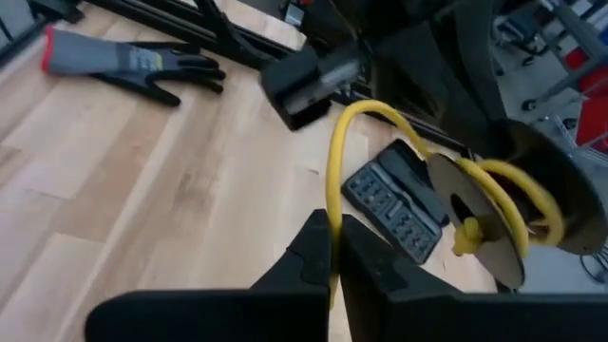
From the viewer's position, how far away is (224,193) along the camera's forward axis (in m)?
0.381

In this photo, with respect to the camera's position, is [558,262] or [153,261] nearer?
[153,261]

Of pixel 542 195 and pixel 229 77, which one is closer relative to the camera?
pixel 542 195

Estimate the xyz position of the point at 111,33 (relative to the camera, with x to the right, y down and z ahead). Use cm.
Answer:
(-28.4, -20.3, 44.6)

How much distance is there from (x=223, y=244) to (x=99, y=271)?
118 millimetres

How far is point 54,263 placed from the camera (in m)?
0.276

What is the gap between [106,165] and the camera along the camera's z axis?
34.2 cm

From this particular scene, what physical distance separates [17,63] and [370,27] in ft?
1.422

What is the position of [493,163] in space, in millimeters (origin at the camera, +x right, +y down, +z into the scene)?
(83, -4, 135)

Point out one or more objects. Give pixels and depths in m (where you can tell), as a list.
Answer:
- yellow cord (334,151)
- spool (494,214): 0.121 m

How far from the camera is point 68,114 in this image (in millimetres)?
355

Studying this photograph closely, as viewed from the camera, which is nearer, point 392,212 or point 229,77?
point 392,212

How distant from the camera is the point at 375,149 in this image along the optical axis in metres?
0.539

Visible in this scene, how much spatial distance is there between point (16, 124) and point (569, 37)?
4.007 m

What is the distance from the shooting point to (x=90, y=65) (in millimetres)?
383

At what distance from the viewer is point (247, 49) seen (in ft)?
1.671

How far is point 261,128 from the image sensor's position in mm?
461

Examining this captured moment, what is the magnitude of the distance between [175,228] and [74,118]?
0.180m
